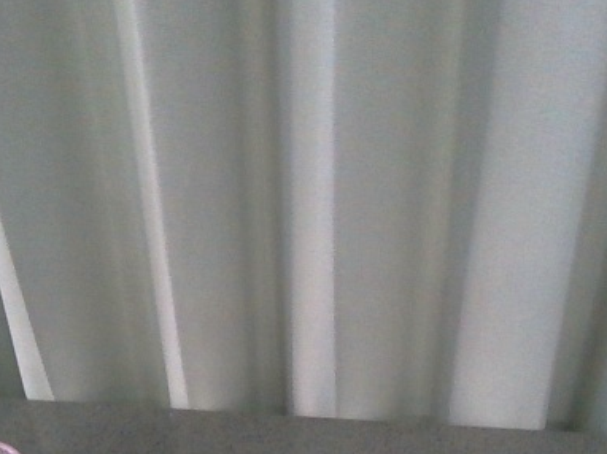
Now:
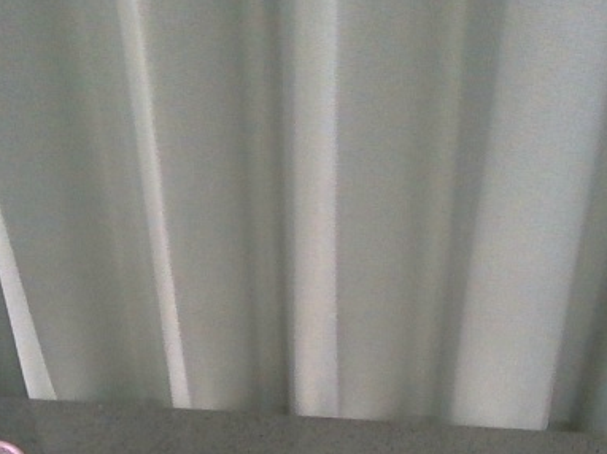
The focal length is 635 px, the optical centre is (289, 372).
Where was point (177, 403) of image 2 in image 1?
[175, 404]
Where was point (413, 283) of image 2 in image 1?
[411, 283]
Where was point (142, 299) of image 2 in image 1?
[140, 300]
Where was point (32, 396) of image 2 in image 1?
[30, 397]
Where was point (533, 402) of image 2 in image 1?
[530, 402]
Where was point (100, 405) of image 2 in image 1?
[99, 406]
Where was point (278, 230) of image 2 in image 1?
[276, 231]
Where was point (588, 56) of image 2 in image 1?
[585, 56]
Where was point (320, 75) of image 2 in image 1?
[317, 75]
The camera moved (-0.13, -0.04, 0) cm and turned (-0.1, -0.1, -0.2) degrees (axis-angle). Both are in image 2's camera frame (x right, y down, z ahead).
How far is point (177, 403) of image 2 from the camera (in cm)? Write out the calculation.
Same point in image 1: (175, 404)
Lens distortion: small
Corrected for the turn = (175, 404) rotated by (0.1, 0.1, 0.2) degrees = (176, 402)
Shift in x = 176 − 177 = -1 px, too small to triangulate
Depth ≈ 68.5 cm
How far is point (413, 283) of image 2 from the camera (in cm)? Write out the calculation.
Same point in image 1: (411, 283)
Lens distortion: small
Corrected for the turn = (411, 283) rotated by (0.1, 0.1, 0.2) degrees = (412, 282)
Shift in x = 412 − 413 = -1 px, too small to triangulate
Depth ≈ 60.4 cm
